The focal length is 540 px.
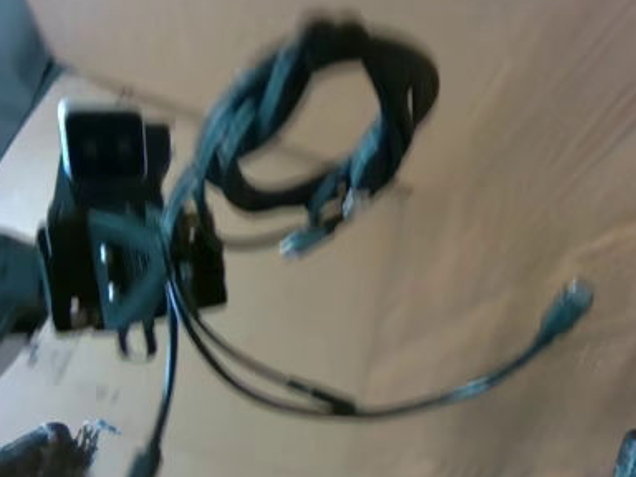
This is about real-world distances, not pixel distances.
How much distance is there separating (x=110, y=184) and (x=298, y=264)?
2.517 ft

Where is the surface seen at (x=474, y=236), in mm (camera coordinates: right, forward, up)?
(190, 640, 3)

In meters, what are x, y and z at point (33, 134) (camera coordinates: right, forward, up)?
(-0.537, 1.064, 0.196)

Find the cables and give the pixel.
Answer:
(312,111)

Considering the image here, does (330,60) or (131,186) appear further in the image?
(131,186)

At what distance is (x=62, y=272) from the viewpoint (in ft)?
1.016

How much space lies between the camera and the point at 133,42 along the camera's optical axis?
959 mm

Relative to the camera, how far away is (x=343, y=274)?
1088 mm

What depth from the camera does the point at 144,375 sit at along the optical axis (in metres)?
0.981

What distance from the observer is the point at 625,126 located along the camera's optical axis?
384 mm

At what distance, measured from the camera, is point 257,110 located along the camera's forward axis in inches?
7.95

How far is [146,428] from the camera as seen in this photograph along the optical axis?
3.107 feet

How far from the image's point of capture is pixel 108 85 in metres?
1.107

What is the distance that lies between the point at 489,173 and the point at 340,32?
504mm

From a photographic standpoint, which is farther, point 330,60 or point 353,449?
point 353,449

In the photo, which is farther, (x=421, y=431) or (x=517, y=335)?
(x=421, y=431)

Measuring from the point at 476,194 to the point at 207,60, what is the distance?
533 millimetres

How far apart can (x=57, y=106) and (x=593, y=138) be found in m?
1.003
